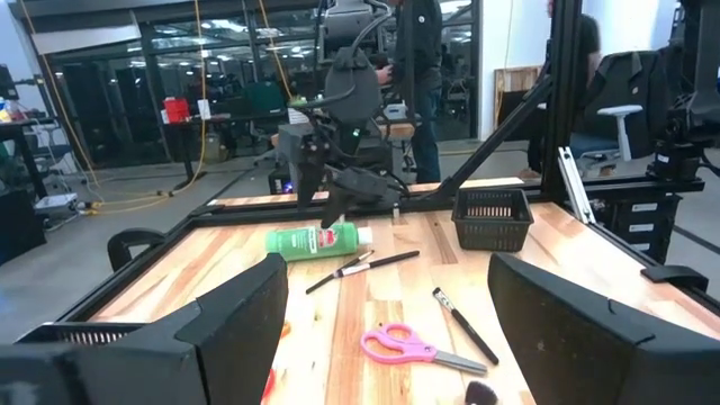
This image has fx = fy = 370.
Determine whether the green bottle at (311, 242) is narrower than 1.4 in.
nope
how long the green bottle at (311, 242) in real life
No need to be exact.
6 in
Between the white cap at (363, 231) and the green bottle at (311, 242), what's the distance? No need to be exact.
3 in
